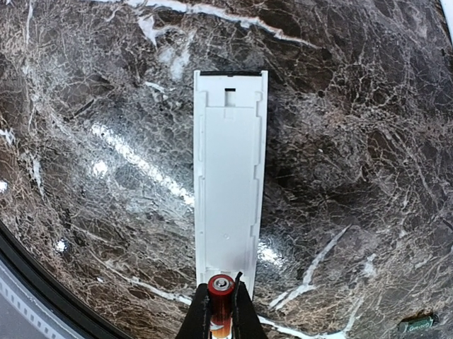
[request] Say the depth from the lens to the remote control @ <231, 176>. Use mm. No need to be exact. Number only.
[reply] 98
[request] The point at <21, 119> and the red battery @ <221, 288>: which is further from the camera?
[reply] point at <21, 119>
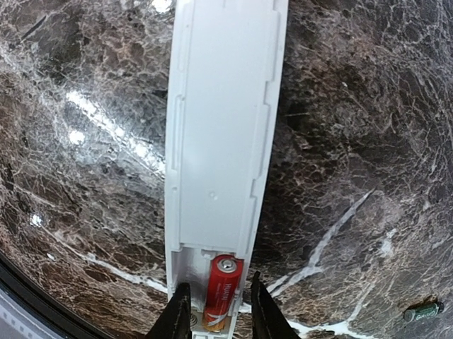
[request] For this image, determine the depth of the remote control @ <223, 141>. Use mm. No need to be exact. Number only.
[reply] 63
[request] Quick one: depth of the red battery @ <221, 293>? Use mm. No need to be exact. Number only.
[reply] 80
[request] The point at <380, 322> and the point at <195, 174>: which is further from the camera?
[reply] point at <380, 322>
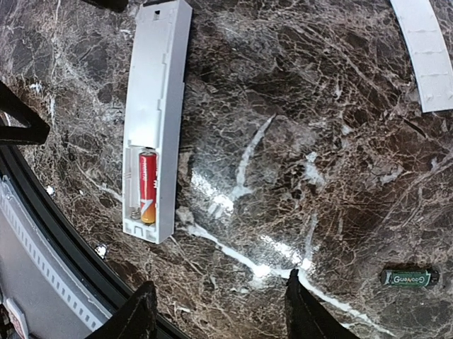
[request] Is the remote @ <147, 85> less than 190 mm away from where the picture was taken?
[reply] yes
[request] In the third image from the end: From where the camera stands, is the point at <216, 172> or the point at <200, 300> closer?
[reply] point at <200, 300>
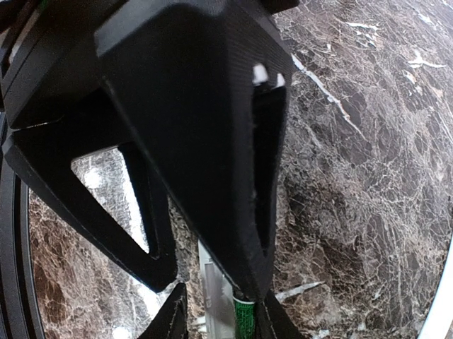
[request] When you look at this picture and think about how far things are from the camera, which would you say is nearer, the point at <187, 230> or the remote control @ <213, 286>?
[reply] remote control @ <213, 286>
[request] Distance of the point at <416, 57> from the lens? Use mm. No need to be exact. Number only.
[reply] 170
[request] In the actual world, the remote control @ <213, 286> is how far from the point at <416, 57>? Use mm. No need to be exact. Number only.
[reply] 270
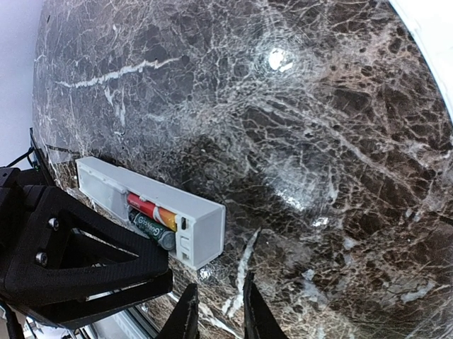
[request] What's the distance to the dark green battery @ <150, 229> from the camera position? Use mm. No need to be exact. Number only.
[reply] 121
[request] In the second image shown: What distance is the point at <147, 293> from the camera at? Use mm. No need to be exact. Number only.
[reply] 114
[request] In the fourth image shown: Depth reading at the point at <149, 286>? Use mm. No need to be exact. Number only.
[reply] 79
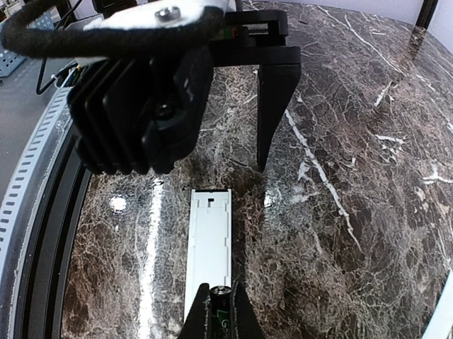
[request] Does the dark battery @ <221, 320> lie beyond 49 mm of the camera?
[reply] yes
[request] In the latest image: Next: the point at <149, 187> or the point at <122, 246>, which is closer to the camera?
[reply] point at <122, 246>
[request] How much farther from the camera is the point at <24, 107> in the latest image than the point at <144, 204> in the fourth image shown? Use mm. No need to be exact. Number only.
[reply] 202
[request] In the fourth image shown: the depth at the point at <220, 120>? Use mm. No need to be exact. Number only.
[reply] 33
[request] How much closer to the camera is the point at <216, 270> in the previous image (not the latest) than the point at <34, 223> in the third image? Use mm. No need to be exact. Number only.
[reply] 97
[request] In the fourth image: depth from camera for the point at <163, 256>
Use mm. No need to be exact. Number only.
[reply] 90
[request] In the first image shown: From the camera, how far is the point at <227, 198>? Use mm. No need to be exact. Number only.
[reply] 101
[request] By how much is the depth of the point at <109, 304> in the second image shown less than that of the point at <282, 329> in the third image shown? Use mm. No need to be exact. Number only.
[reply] 26
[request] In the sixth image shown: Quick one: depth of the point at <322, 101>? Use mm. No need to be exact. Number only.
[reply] 256
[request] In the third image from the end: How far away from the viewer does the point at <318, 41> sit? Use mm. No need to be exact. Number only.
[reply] 174
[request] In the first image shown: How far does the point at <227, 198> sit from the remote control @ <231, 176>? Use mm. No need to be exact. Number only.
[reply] 10
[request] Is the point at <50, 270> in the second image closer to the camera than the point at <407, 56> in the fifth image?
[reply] no
